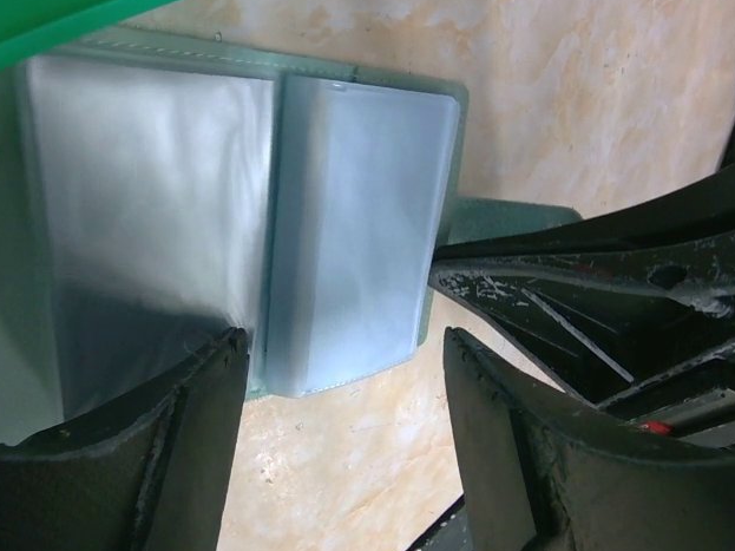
[INFO] range to the spot at (644, 215) (centimeters): 16
[INFO] depth reading for the spot at (287, 116) (centimeters): 14
[INFO] depth difference (the spot at (414, 93) farther than the spot at (27, 137)) (centimeters): 6
[INFO] greater camera distance (the spot at (681, 379), the spot at (84, 322)): spot at (681, 379)
[INFO] the spot at (418, 144) depth (from camera) (centimeters): 16
[INFO] Distance (the spot at (84, 322), the spot at (681, 379)) (centimeters): 17
